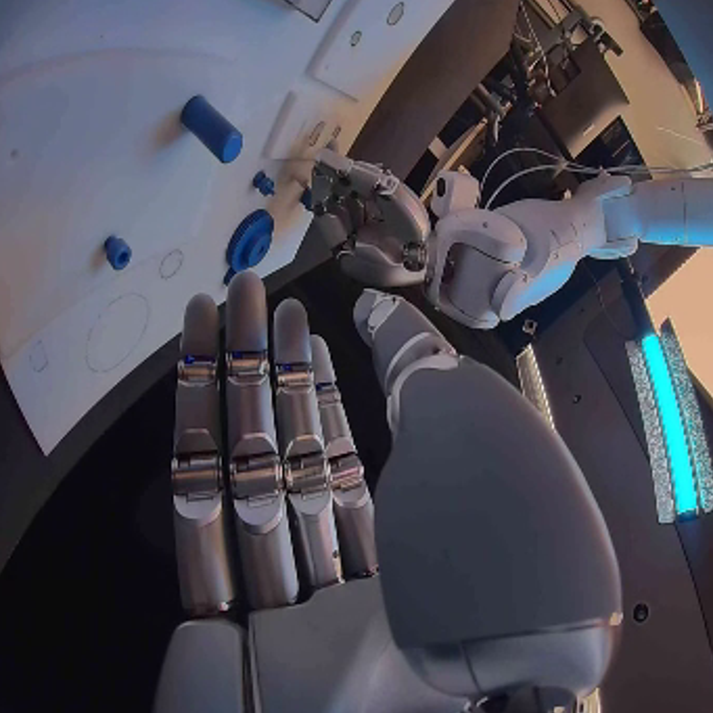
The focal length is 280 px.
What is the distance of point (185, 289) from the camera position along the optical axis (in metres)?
0.252

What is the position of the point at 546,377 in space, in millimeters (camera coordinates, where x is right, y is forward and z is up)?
(1658, 2112, -101)

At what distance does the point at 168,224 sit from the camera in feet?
0.571

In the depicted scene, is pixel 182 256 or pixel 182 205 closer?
pixel 182 205

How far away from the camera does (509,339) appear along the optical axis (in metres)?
2.939

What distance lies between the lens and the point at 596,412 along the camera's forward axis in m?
1.473

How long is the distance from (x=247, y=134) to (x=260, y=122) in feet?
0.043

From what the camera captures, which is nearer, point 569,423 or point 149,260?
point 149,260

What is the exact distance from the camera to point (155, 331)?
0.242 meters

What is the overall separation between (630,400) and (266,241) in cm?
209.1

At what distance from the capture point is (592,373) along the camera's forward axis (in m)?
1.653

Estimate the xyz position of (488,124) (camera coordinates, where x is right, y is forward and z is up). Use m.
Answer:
(0.656, 1.239, 1.023)

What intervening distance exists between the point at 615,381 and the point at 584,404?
0.902ft

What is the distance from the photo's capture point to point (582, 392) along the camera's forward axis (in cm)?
167.5

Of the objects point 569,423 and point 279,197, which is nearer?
point 279,197

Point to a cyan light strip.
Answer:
(672, 423)

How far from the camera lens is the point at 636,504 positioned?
0.957 m

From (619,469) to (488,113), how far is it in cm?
177.6
